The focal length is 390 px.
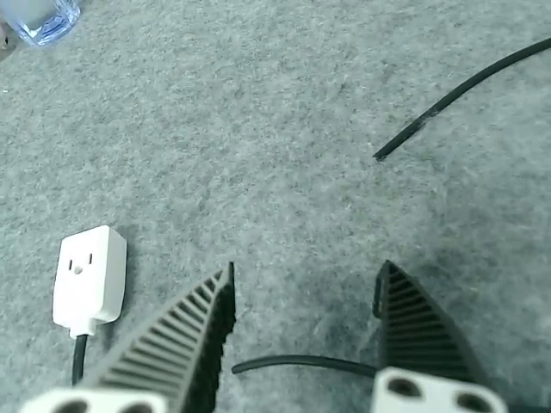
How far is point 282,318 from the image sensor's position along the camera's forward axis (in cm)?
16.5

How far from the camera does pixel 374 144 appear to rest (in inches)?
7.49

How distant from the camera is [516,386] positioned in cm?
13.6

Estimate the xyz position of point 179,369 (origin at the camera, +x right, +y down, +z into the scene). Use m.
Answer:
(-0.020, 0.034, 0.082)

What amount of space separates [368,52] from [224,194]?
11.2cm

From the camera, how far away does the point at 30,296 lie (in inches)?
8.00

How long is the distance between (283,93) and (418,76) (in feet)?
0.23

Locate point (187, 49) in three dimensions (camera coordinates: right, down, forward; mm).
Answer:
(-57, -105, 258)

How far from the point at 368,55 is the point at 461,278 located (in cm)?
12.9

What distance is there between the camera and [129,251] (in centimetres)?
19.9

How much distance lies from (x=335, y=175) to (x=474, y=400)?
0.13 m

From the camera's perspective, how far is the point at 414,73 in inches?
7.92

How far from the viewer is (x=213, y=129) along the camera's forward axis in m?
0.22

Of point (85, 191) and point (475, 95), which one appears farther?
point (85, 191)

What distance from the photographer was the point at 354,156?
0.19m

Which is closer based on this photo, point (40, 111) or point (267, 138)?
point (267, 138)

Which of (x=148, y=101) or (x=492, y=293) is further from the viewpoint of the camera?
(x=148, y=101)
